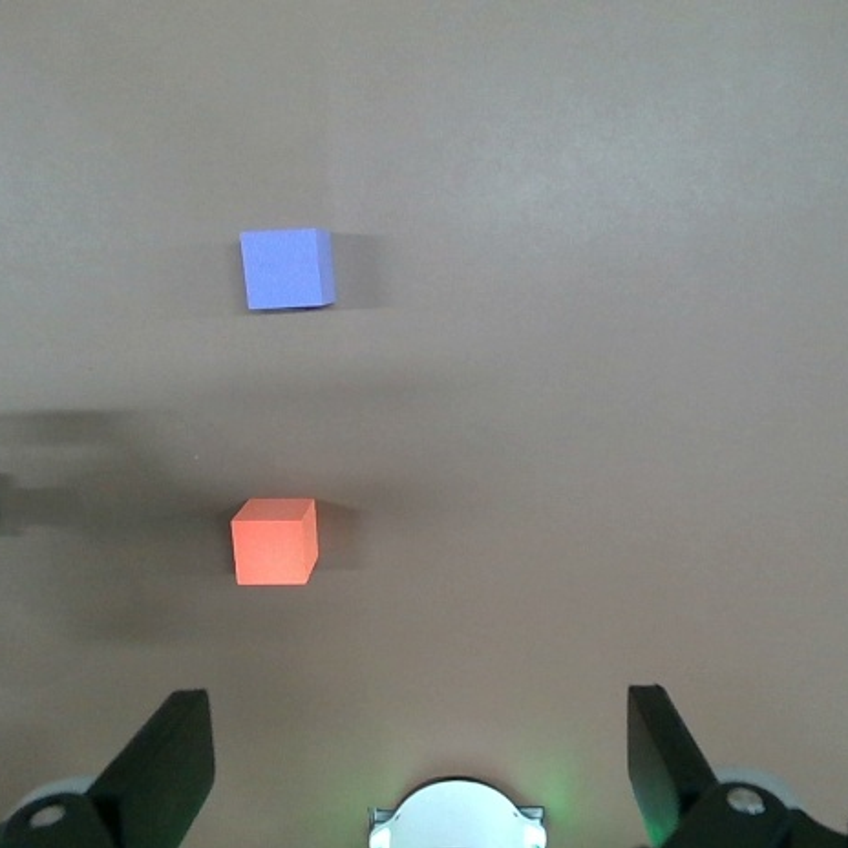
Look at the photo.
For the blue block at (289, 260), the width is 0.07m.
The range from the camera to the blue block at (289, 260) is 0.56m.
